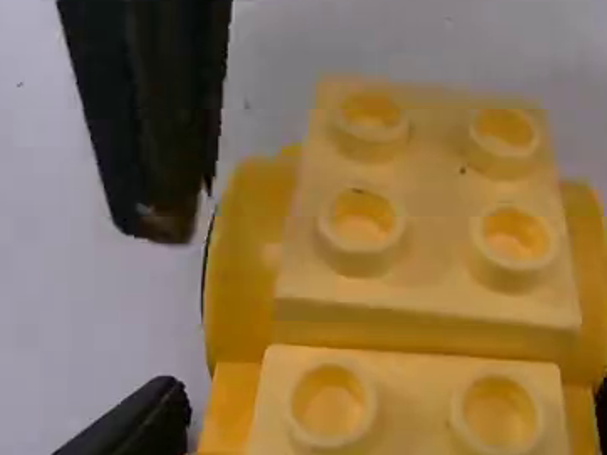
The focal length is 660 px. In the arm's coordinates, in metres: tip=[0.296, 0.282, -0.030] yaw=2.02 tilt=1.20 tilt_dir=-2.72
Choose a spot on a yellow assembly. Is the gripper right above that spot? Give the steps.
Yellow assembly: pixel (426, 214)
Where the gripper would land: (395, 412)
Offset right in the picture: about 0.002 m
Offset up in the picture: about 0.008 m
Picture right, in the arm's axes = (cos(yaw), sin(yaw)) = (cos(2.02), sin(2.02)) = (-0.434, 0.901)
Picture up, in the arm's axes = (-sin(yaw), cos(yaw)) = (-0.901, -0.434)
Move = offset right * picture right + offset up * picture up = 0.002 * (-0.434, 0.901) + 0.008 * (-0.901, -0.434) = (-0.008, -0.002) m
Goal = tip + move = (0.296, 0.282) + (-0.008, -0.002) = (0.288, 0.280) m
Distance to move = sqrt((-0.008)^2 + (-0.002)^2) = 0.008 m
Lined up (within 0.02 m)? 0.008 < 0.02, so yes
